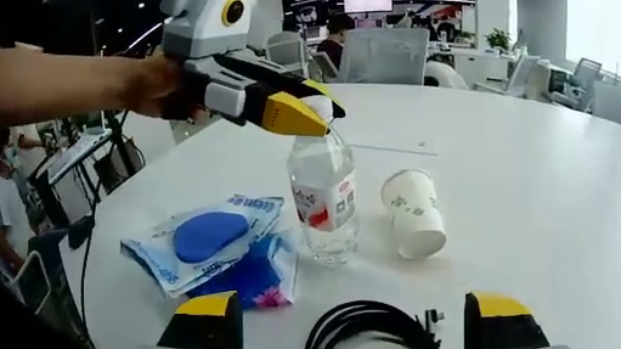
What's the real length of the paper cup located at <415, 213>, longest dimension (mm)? 102
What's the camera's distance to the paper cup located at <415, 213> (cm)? 25.7
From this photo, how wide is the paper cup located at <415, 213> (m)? 0.053
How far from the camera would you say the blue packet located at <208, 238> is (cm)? 26.4
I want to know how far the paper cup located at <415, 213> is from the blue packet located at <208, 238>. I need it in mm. 233
